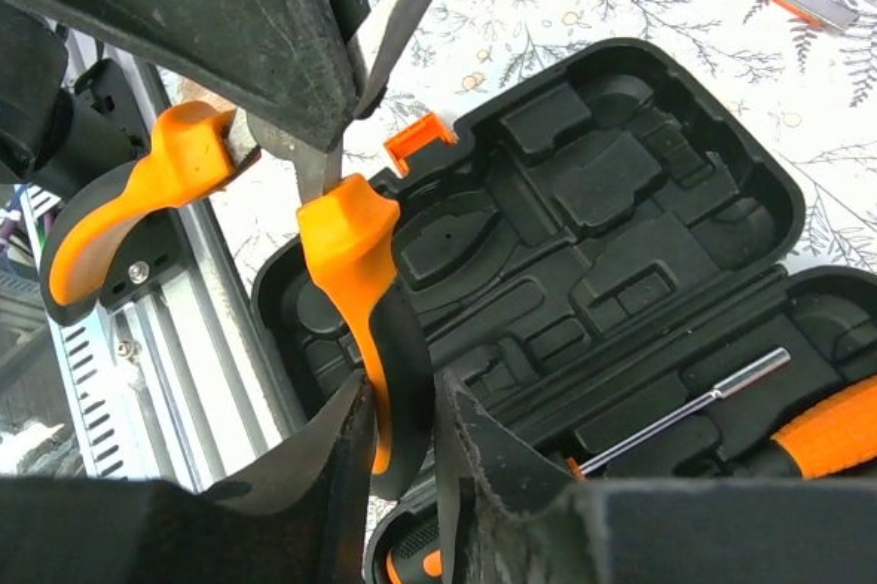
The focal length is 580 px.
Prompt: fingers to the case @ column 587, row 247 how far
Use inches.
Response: 7 inches

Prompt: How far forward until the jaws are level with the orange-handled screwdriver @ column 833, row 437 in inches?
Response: 1 inch

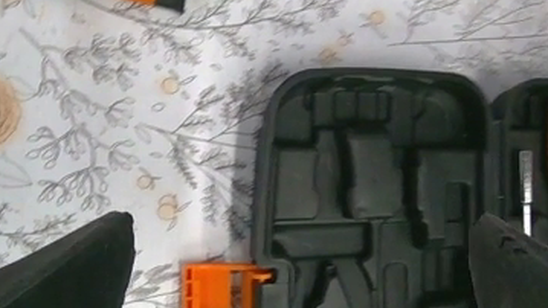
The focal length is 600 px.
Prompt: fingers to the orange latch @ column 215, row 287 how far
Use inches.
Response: 8 inches

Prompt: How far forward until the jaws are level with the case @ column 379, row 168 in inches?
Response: 5 inches

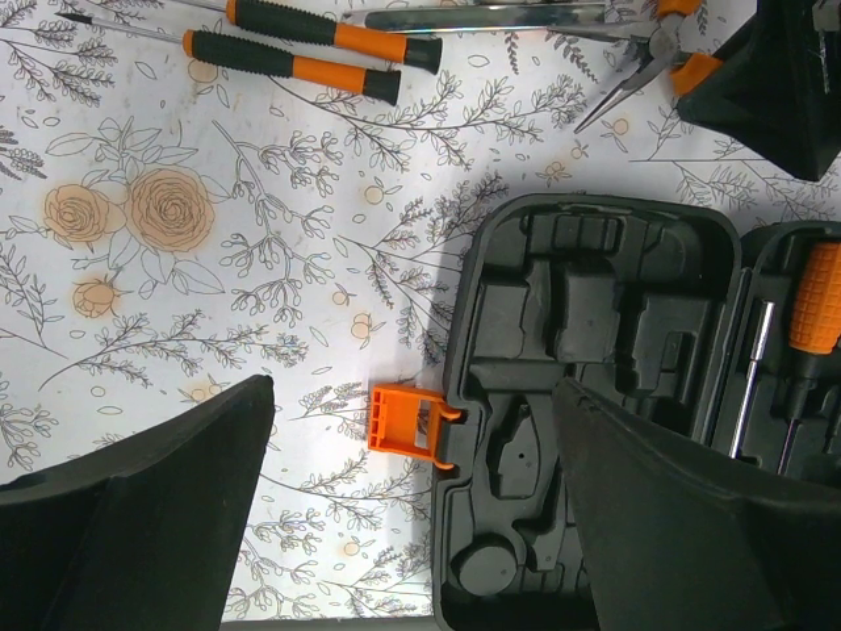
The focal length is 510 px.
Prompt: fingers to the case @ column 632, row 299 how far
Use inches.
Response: 7 inches

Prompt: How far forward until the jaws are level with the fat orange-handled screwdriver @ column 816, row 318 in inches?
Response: 4 inches

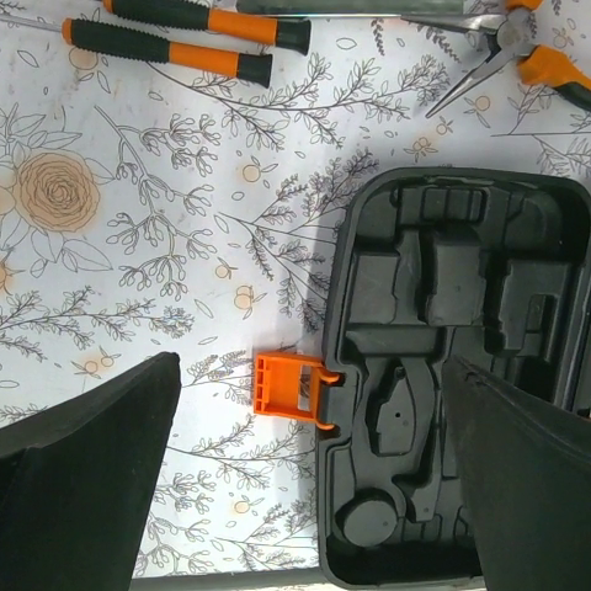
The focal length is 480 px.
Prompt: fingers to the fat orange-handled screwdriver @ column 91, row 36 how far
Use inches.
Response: 7 inches

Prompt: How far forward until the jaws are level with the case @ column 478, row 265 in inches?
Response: 4 inches

